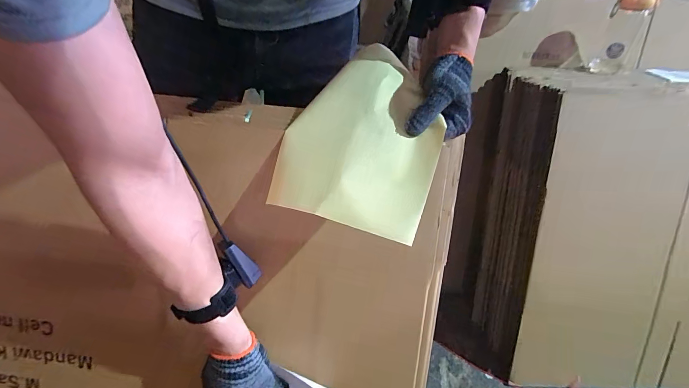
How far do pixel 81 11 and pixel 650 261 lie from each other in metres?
1.096

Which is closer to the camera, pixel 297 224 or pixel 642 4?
pixel 297 224

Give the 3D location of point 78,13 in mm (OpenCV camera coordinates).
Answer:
(-165, -112, 198)

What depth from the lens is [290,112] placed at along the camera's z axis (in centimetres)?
53.4

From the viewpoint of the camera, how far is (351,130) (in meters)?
0.410

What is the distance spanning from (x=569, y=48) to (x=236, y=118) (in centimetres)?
90.8

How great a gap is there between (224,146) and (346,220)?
251mm

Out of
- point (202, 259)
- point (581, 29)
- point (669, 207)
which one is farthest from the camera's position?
point (581, 29)

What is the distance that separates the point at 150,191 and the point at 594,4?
42.63 inches

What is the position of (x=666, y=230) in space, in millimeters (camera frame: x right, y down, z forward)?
(756, 85, 750)

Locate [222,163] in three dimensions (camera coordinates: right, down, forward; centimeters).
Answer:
(-18.7, -4.6, 48.8)

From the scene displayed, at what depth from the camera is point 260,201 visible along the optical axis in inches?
17.69

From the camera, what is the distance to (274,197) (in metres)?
0.407

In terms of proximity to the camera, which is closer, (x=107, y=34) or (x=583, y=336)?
(x=107, y=34)

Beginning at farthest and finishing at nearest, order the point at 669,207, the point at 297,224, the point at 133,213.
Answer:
the point at 669,207
the point at 297,224
the point at 133,213

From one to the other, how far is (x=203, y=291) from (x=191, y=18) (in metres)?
0.380

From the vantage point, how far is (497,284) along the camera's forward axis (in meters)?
0.897

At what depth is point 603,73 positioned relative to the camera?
85.7cm

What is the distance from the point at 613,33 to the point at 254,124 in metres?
0.912

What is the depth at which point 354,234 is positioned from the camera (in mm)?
503

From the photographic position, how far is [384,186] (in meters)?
0.372

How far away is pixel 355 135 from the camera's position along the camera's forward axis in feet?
1.328

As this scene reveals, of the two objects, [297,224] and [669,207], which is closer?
[297,224]
